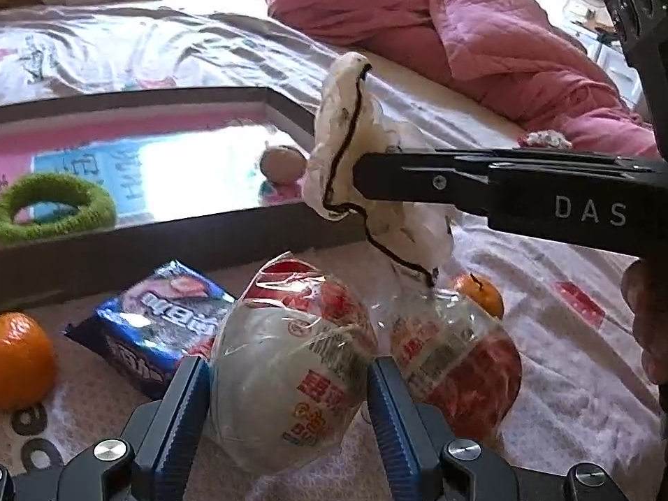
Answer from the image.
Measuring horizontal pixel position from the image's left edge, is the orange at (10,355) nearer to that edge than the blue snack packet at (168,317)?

yes

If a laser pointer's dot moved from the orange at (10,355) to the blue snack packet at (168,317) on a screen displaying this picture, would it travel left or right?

right

